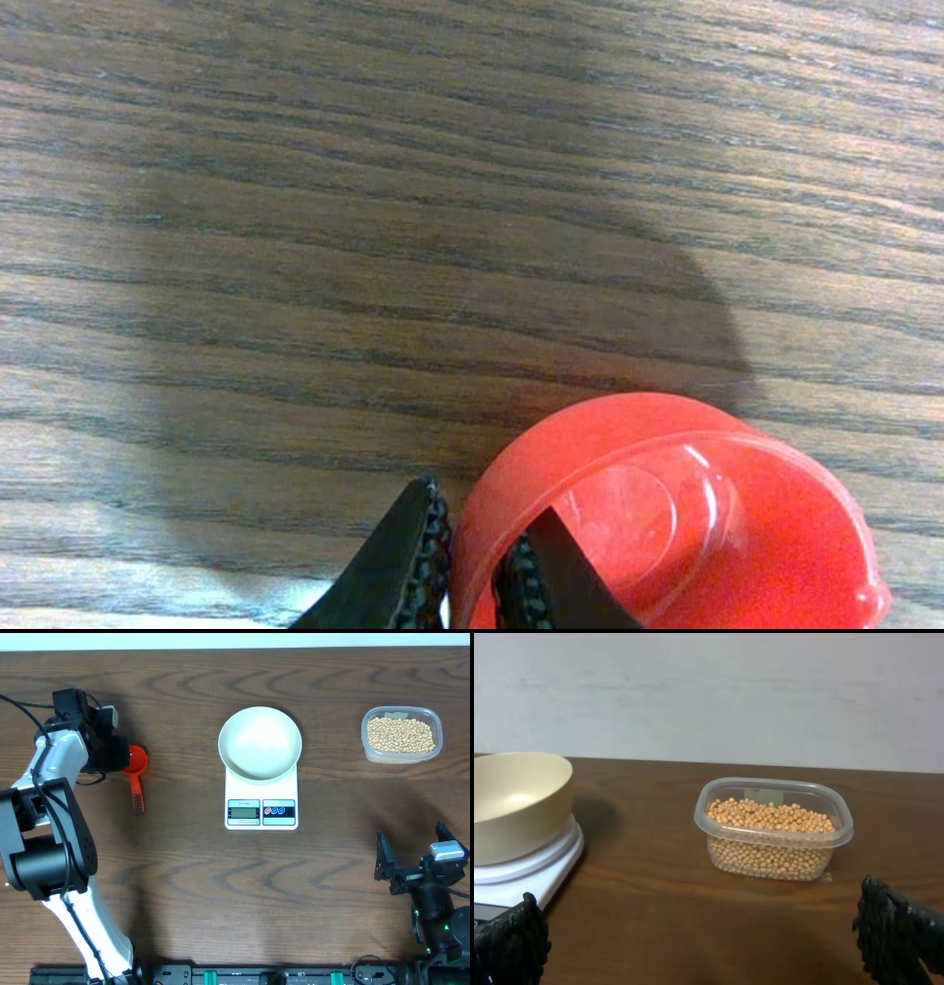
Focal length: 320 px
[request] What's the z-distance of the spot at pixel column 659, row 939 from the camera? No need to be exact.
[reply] In camera coordinates, the spot at pixel column 659, row 939 has a depth of 284 millimetres.
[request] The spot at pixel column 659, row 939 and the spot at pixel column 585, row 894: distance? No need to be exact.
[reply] A straight line from the spot at pixel column 659, row 939 to the spot at pixel column 585, row 894 would be 99 millimetres long.
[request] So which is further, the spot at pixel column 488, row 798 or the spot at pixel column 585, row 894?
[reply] When the spot at pixel column 488, row 798 and the spot at pixel column 585, row 894 are compared by camera distance, the farther is the spot at pixel column 488, row 798.
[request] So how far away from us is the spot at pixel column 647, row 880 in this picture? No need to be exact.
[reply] The distance from the camera to the spot at pixel column 647, row 880 is 347 millimetres.
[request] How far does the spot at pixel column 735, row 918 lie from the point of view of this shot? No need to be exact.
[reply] The spot at pixel column 735, row 918 is at a depth of 307 millimetres.
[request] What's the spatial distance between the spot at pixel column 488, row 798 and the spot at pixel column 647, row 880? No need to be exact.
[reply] The distance of the spot at pixel column 488, row 798 from the spot at pixel column 647, row 880 is about 230 millimetres.
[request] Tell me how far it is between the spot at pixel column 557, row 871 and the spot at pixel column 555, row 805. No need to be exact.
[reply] The spot at pixel column 557, row 871 and the spot at pixel column 555, row 805 are 71 millimetres apart.
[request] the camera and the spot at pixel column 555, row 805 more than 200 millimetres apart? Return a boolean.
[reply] True
